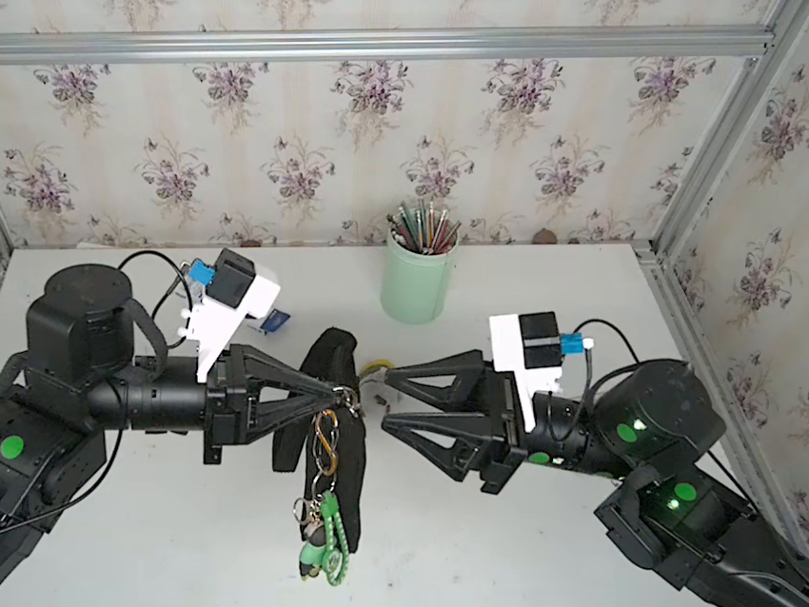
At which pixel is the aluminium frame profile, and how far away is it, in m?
(580, 36), 0.964 m
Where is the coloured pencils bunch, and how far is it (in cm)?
(426, 229), 107.3 cm
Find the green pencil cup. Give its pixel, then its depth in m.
(414, 291), 1.118 m
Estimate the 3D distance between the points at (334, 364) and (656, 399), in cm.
32.5
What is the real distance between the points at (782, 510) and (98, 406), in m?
0.964
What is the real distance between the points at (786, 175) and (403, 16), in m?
0.592
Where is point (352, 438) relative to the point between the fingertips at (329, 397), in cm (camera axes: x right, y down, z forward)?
1.9, 3.5, 1.4
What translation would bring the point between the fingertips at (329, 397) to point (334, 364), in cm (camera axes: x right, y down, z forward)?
0.9, -1.2, 17.1
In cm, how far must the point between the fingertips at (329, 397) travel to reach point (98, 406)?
17.6
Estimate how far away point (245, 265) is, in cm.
49.5
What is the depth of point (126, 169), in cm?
116.1
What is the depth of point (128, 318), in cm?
47.3
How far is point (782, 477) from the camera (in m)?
0.996
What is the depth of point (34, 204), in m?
1.212
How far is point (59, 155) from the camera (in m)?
1.140
